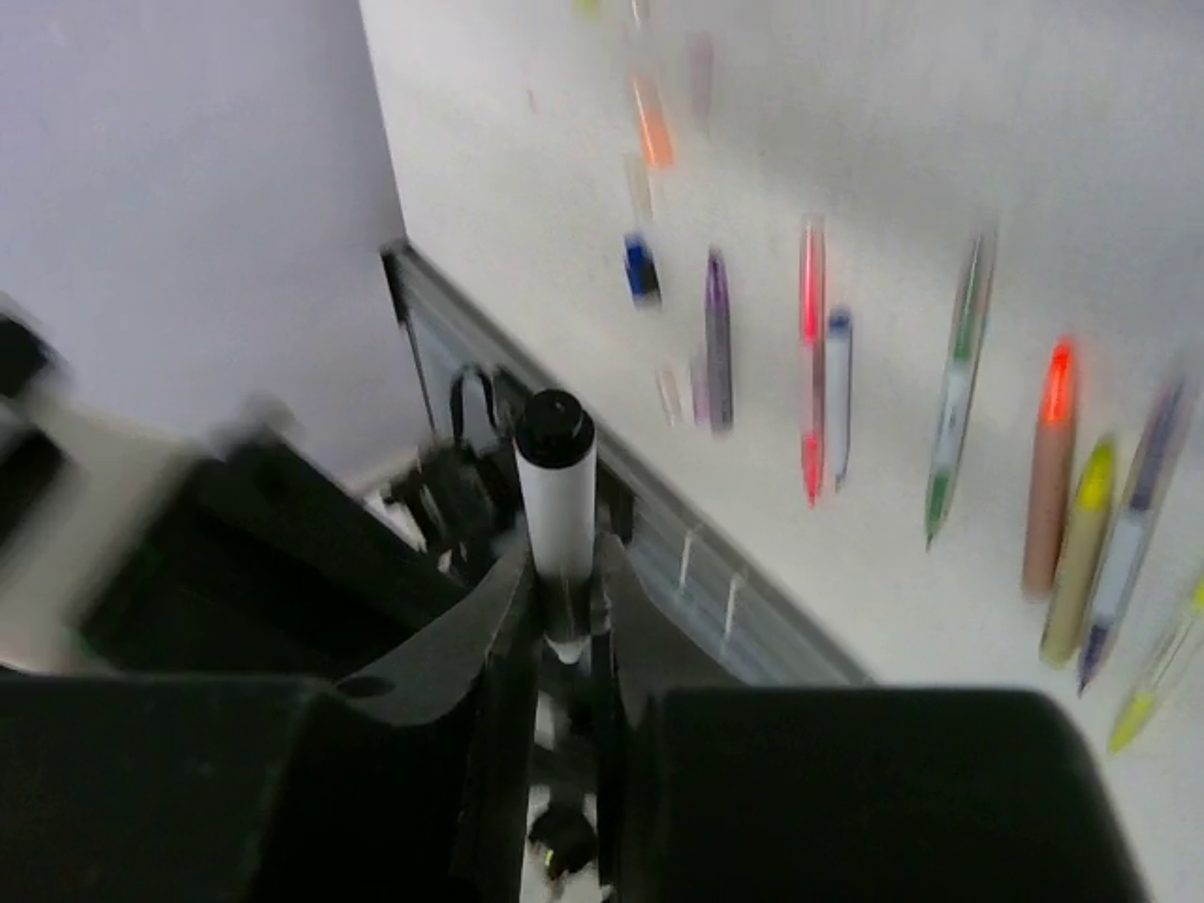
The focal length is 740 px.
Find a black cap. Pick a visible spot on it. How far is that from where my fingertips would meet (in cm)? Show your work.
Where the fingertips would meet: pixel (571, 544), depth ≈ 14.9 cm
Black cap: pixel (554, 431), depth ≈ 9.2 cm
Ahead = object depth − fingertip depth = 9.2 − 14.9 = -5.7 cm
Right of the fingertips ≈ 0.0 cm
Down from the fingertips ≈ -2.0 cm
Distance = √(ahead² + right² + down²) = √((-5.7)² + 0.0² + (-2.0)²) = 6.0 cm
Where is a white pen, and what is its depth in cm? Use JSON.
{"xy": [838, 380], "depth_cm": 32.6}
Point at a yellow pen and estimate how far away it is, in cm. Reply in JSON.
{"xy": [1093, 499], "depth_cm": 24.8}
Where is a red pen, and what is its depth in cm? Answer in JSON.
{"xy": [813, 311], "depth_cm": 32.1}
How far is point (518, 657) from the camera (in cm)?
10.2
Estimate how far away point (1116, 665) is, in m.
0.28
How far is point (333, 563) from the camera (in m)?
0.17
